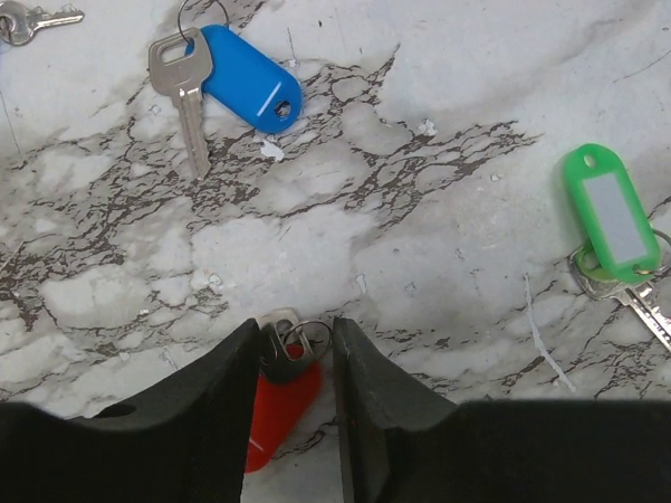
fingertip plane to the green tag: 1.5cm.
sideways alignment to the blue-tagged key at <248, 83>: 1.6cm to the left.
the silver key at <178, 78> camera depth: 15.7cm.
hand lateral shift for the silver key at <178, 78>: 4.2cm to the left.
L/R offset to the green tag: 10.7cm to the right.
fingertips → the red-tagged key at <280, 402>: 2.6cm.
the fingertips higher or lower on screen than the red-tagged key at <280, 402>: Higher.
